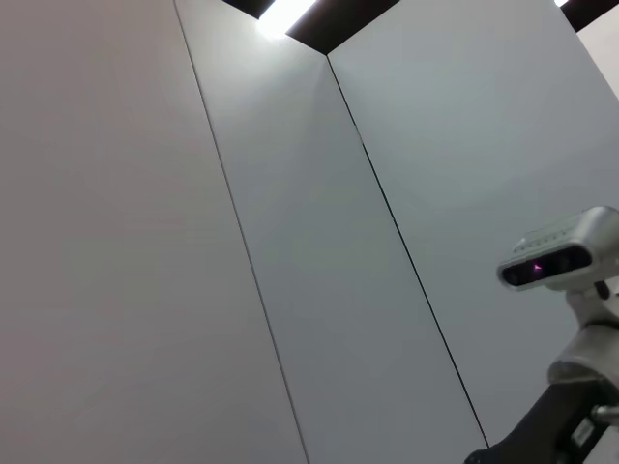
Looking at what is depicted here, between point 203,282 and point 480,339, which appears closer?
point 203,282

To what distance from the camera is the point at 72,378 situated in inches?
19.70

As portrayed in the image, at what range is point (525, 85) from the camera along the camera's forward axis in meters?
1.029

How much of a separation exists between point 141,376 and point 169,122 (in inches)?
13.89

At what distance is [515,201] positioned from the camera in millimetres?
1008

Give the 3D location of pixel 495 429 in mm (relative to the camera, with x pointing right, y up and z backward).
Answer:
(311, -315, -960)

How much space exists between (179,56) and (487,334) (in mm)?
665

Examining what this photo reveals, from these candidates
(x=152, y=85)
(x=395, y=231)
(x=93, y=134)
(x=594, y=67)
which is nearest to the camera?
(x=93, y=134)

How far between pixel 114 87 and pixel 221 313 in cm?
30.3

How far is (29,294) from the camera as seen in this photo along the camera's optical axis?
0.507 metres

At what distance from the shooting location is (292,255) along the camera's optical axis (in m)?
0.836

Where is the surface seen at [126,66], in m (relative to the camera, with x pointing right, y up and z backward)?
(-0.224, 0.214, -0.752)

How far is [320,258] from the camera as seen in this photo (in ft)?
2.914

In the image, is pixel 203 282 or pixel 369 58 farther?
pixel 369 58

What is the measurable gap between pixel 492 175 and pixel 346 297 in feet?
1.197

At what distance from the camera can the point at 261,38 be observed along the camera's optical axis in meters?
1.099

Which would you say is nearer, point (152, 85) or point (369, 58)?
point (152, 85)

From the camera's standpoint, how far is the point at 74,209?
58.3 centimetres

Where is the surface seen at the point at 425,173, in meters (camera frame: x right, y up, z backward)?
(0.232, 0.117, -1.124)

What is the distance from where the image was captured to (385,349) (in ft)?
2.941

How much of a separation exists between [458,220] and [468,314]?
16.9 centimetres

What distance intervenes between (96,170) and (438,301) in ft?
2.171

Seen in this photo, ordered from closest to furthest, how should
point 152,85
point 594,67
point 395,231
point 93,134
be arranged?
point 93,134 < point 152,85 < point 594,67 < point 395,231
